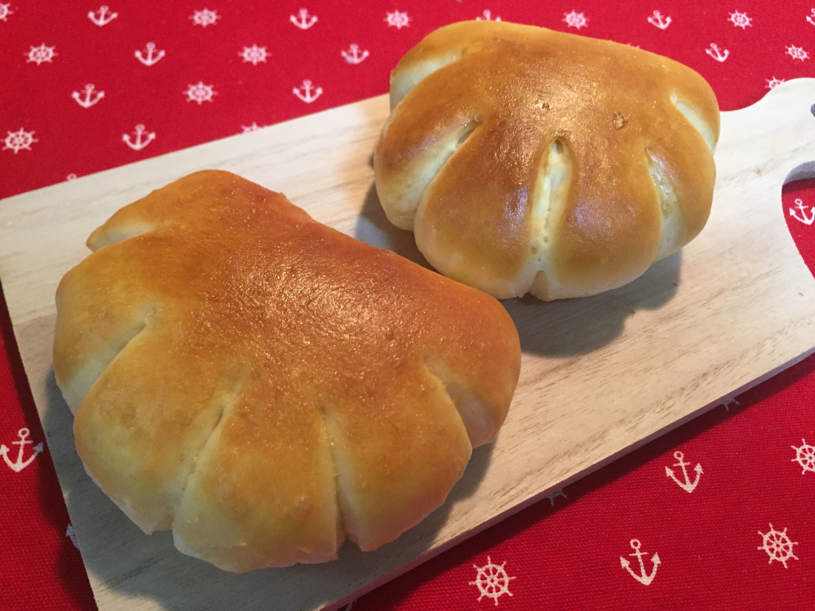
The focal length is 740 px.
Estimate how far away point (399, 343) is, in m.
0.182
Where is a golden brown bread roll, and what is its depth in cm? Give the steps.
Position in the image: (272, 376)
Opposite edges: (57, 317), (494, 435)
Apparent span = √((494 − 57)² + (435 − 317)²) = 453 px
Physical span ≈ 11.0 cm
Depth = focal length × physical span / apparent span = 740 × 11.0 / 453 = 18.0 cm
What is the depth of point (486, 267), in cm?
21.5
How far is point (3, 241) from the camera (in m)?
0.237
